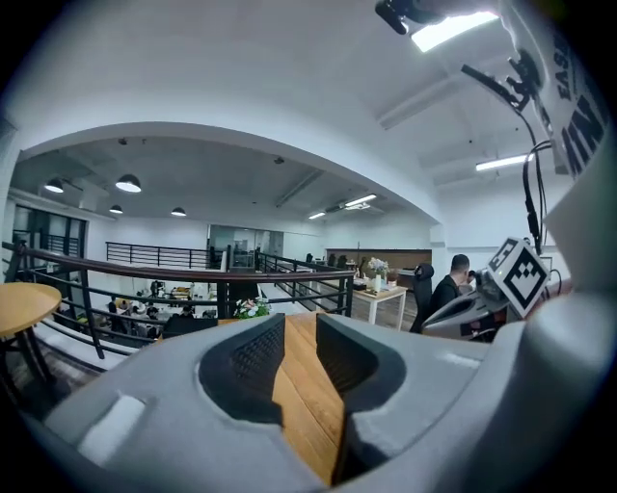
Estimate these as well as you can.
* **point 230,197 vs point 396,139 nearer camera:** point 396,139
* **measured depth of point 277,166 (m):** 3.7
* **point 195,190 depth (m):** 4.7
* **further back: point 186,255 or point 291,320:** point 186,255
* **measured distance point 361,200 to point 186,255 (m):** 6.7
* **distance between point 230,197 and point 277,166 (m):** 2.8
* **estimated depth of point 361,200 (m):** 4.3
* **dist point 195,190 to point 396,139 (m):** 6.5
